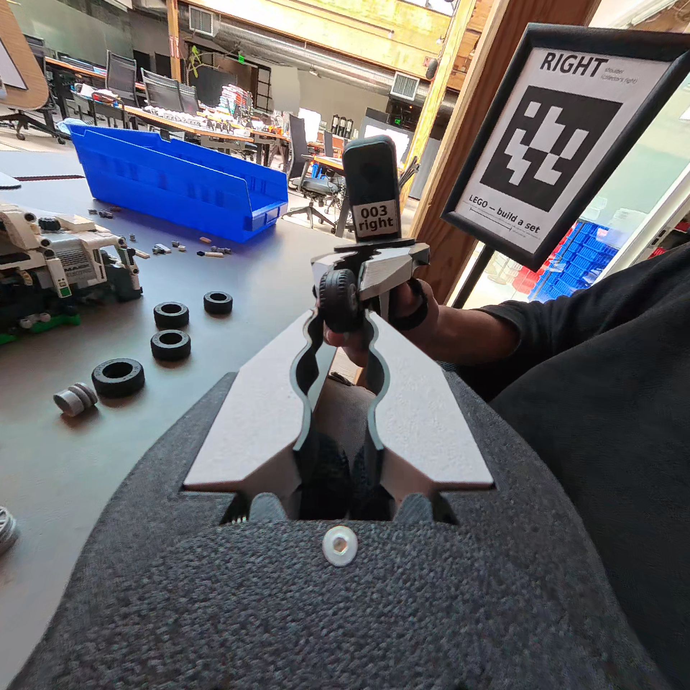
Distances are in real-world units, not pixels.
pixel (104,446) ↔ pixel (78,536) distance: 5 cm
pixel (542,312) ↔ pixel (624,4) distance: 418 cm
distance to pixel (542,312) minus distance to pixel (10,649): 29 cm
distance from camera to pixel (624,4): 251 cm
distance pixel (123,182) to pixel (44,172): 21 cm
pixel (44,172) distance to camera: 53 cm
